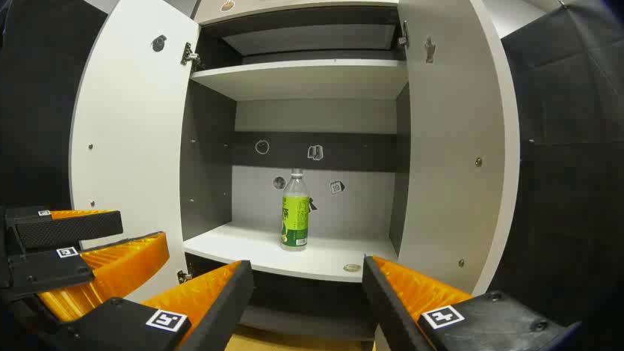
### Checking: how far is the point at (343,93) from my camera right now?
59.7 centimeters.

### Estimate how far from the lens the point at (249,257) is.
46.9 centimeters.

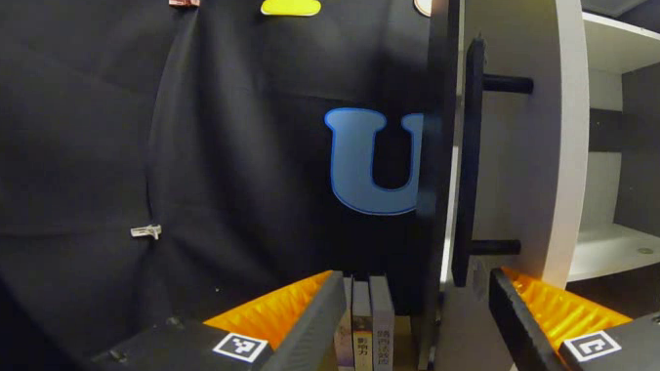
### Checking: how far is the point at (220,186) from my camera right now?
88.8 centimeters.

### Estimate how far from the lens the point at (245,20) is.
80.3 centimeters.

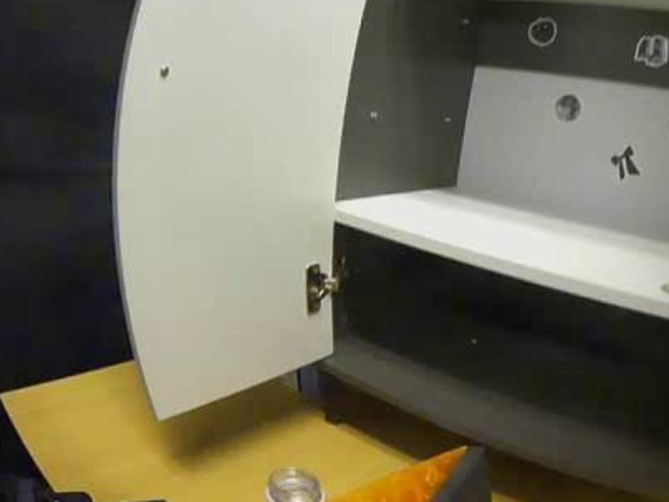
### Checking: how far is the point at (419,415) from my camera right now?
60.1 centimeters.

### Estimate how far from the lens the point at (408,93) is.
63.6 centimeters.

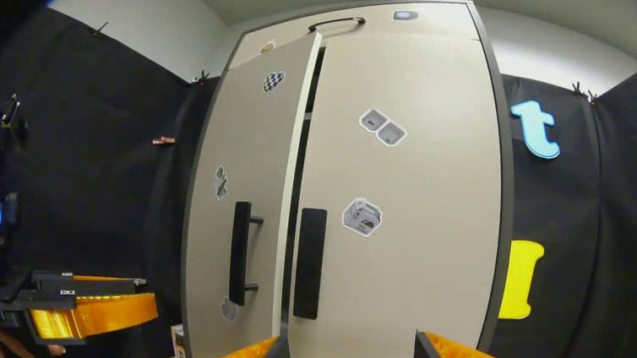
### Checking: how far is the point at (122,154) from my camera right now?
93.0 centimeters.

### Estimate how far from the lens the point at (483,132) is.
25.4 centimeters.

